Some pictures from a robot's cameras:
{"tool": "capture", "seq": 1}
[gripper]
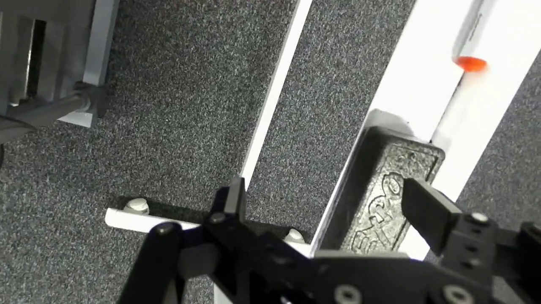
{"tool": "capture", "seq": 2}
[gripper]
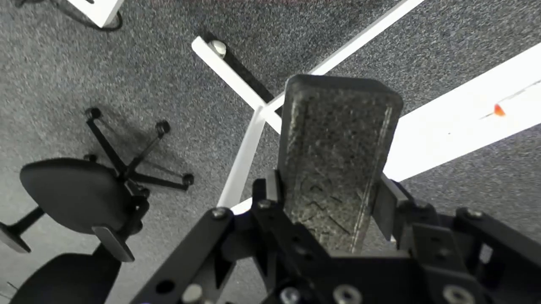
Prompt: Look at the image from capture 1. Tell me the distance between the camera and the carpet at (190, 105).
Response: 947 mm

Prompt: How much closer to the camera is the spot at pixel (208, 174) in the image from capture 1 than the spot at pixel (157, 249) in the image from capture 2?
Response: 1339 mm

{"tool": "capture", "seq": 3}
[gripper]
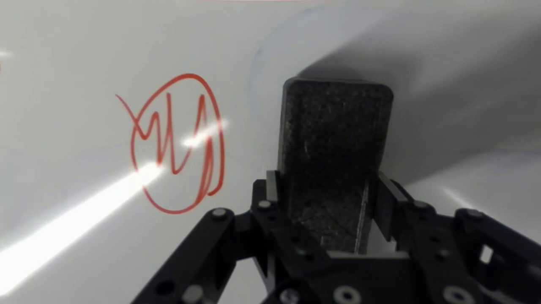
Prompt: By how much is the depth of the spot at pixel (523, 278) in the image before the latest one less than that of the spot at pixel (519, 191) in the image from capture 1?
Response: 1237 mm

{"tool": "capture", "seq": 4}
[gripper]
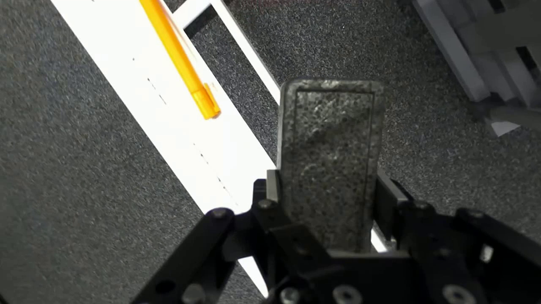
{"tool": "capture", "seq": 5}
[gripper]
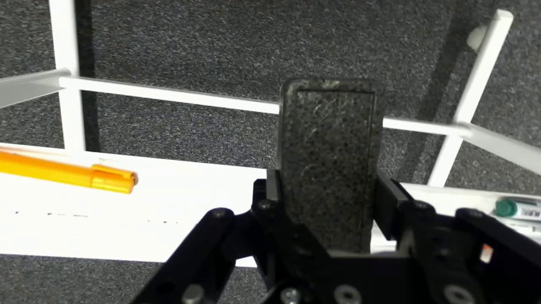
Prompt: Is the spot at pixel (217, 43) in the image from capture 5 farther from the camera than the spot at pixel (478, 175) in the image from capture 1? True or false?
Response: false

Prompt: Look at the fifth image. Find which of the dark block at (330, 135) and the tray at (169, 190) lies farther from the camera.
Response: the tray

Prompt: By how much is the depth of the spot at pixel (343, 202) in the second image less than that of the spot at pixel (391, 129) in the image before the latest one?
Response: 855 mm

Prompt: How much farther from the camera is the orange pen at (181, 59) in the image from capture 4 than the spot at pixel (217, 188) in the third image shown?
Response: 102 mm

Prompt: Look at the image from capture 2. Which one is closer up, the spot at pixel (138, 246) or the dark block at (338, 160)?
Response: the dark block at (338, 160)

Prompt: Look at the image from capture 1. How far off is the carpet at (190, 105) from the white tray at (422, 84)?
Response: 823 mm

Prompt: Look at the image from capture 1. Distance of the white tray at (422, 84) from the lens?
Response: 216 mm

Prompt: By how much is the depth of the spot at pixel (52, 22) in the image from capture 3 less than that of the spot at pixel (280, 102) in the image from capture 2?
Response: 965 mm

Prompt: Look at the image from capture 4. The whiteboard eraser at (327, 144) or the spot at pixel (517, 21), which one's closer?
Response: the whiteboard eraser at (327, 144)

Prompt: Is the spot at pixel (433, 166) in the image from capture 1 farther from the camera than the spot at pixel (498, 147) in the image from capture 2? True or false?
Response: false

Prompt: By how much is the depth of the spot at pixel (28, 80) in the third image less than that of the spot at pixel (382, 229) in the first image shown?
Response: 36 mm

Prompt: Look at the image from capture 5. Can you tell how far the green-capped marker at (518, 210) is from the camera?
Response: 276 mm

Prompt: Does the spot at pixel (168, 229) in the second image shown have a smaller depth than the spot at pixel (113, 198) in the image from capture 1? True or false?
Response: false

